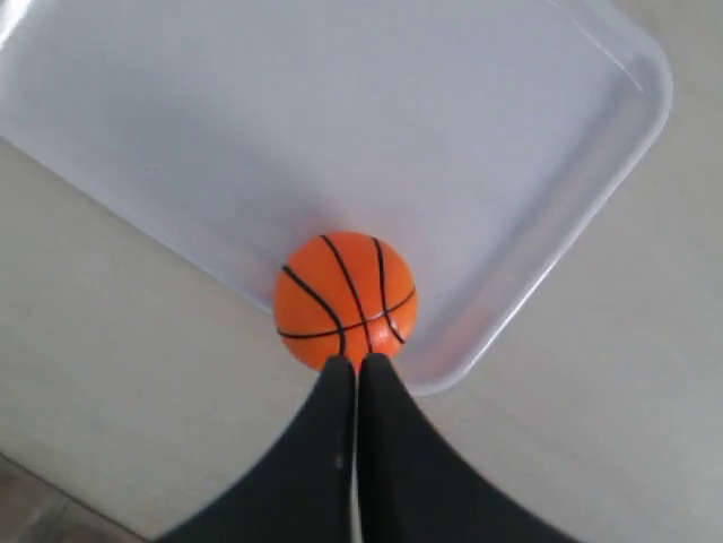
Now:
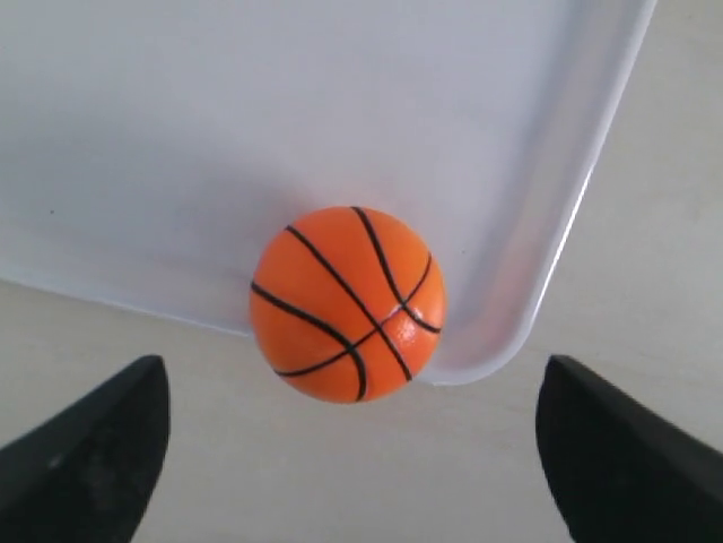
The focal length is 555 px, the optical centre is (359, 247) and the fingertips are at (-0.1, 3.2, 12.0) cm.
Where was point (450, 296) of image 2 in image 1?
[418, 323]
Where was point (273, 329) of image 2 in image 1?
[291, 301]
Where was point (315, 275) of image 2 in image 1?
[333, 274]
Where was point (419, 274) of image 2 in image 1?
[403, 297]
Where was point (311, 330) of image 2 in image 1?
[318, 310]
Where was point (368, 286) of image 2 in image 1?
[367, 293]
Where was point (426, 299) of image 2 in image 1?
[402, 316]
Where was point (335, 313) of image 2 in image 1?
[339, 303]
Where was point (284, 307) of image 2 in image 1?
[304, 288]
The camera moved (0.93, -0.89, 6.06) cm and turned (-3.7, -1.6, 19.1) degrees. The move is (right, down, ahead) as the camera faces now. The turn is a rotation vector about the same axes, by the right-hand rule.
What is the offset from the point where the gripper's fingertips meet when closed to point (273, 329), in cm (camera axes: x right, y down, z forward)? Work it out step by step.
In image 1: (291, 301)
Lens distortion: small
Without the rotation = (291, 301) rotated by (3.7, 1.6, -19.1) degrees = (322, 282)
Parallax in x = 322 - 273 = 49 px
Pixels from centre = 322 - 359 = -37 px
Depth = (focal length * move right - pixels from centre * move ahead) / parallax = (555 * 0.93 - (-37) * 6.06) / 49 = (516.15 - (-224.22)) / 49 = 740.37 / 49 = 15.1 cm
Right of the camera = (x - centre x) * depth / focal length = (273 - 359) * 15.1 / 555 = -2.3 cm
Down from the camera = (y - centre y) * depth / focal length = (329 - 247) * 15.1 / 555 = 2.2 cm
From the fingertips = (right, down, depth) - fingertips = (-2.3, 2.2, 15.1) - (-0.1, 3.2, 12.0) = (-2.2, -1.0, 3.1) cm
Between the fingers? no
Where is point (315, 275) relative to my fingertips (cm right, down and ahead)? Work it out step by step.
In image 1: (333, 274)
Lens distortion: small
Without the rotation = (333, 274) rotated by (3.7, 1.6, -19.1) degrees = (353, 243)
Parallax in x = 353 - 315 = 38 px
Pixels from centre = 353 - 359 = -6 px
Depth = (focal length * move right - pixels from centre * move ahead) / parallax = (555 * 0.93 - (-6) * 6.06) / 38 = (516.15 - (-36.36)) / 38 = 552.51 / 38 = 14.5 cm
Right of the camera = (x - centre x) * depth / focal length = (315 - 359) * 14.5 / 555 = -1.1 cm
Down from the camera = (y - centre y) * depth / focal length = (275 - 247) * 14.5 / 555 = 0.7 cm
From the fingertips = (right, down, depth) - fingertips = (-1.1, 0.7, 14.5) - (-0.1, 3.2, 12.0) = (-1.0, -2.5, 2.5) cm
Between the fingers? no
